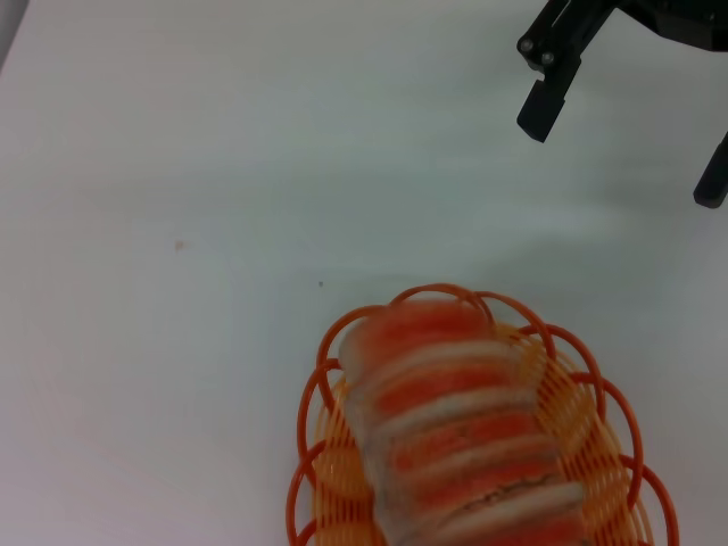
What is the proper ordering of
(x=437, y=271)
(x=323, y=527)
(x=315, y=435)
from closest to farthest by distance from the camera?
(x=323, y=527) < (x=315, y=435) < (x=437, y=271)

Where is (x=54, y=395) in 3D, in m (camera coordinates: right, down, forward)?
(-0.140, 0.055, 0.323)

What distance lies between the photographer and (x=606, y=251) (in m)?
0.31

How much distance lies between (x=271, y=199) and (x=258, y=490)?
14.5 cm

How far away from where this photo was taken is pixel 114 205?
369 millimetres

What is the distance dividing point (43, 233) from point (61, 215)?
13 mm

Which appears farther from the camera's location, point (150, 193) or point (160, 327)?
point (150, 193)

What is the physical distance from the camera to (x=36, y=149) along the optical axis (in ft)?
1.30

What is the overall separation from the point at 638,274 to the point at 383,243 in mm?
114

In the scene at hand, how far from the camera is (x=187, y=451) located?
0.30 metres

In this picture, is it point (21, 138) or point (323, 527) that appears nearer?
point (323, 527)

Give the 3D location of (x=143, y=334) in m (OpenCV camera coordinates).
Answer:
(-0.101, 0.028, 0.331)

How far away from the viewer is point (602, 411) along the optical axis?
10.35 inches

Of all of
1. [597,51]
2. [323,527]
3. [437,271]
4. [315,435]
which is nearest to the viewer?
[323,527]

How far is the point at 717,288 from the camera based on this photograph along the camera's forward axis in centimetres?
29.7

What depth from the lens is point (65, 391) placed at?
0.32 meters

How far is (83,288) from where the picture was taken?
34.8 cm

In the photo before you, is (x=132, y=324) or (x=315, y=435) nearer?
(x=315, y=435)

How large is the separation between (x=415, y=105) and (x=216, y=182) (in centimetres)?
11.3

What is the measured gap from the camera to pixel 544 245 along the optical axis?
1.045 feet

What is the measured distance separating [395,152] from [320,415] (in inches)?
5.74

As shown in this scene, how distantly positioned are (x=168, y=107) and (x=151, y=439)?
0.19 m

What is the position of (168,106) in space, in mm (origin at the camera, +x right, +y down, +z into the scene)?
(-106, -97, 396)
